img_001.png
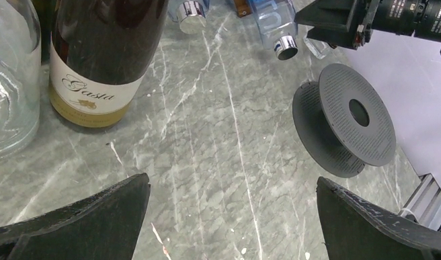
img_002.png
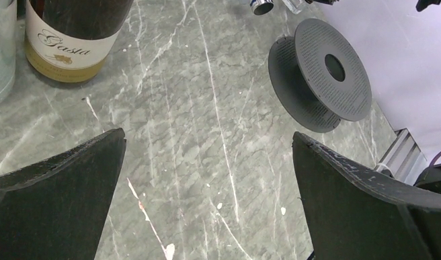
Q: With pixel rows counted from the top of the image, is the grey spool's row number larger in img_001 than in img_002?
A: yes
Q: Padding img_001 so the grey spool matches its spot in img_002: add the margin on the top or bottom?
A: bottom
